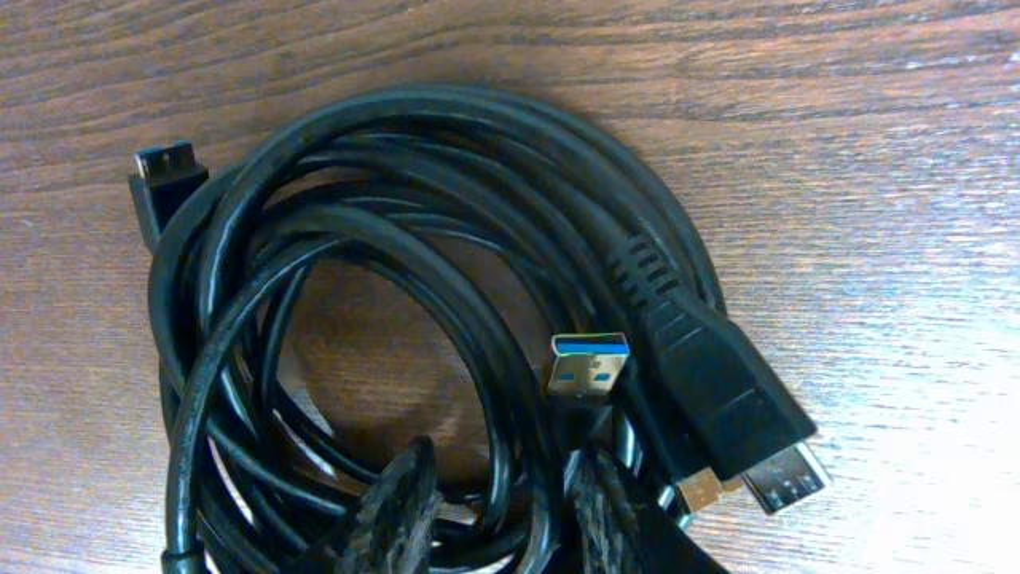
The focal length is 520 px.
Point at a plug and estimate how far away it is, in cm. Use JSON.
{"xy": [168, 177], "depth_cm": 11.1}
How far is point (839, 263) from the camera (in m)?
0.096
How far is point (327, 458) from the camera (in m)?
0.137
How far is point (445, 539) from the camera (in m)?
0.117
